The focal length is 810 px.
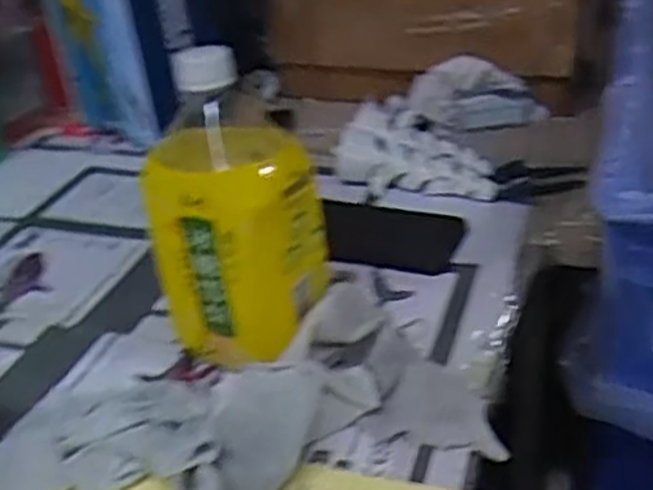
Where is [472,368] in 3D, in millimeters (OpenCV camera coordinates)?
(91, 77, 506)

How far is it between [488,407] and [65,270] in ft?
1.193

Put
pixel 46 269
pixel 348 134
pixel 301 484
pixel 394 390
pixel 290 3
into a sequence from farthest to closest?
pixel 290 3 → pixel 348 134 → pixel 46 269 → pixel 394 390 → pixel 301 484

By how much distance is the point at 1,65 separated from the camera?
46.75 inches

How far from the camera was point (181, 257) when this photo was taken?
49.1 centimetres

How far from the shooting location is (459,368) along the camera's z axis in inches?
20.00

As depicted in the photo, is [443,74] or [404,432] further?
[443,74]

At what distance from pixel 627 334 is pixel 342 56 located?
0.584 metres

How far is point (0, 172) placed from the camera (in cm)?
82.3

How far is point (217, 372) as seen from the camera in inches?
21.03

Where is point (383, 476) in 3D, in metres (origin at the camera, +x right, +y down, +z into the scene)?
(0.032, 0.127, 0.446)

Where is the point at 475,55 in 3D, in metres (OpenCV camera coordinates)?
(0.147, -0.188, 0.804)

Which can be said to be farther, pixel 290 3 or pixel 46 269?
pixel 290 3

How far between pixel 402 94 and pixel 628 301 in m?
0.438

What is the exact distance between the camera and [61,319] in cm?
60.9

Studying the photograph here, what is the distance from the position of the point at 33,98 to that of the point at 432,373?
0.842 meters

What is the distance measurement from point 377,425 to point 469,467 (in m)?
0.060

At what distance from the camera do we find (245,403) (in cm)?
47.7

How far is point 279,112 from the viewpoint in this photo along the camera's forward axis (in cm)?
90.4

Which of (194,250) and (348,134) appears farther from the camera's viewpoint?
(348,134)

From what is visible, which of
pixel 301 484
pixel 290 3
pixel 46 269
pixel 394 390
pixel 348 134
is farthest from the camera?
pixel 290 3

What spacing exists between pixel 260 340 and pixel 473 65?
429 mm

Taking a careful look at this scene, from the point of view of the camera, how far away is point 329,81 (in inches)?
35.33
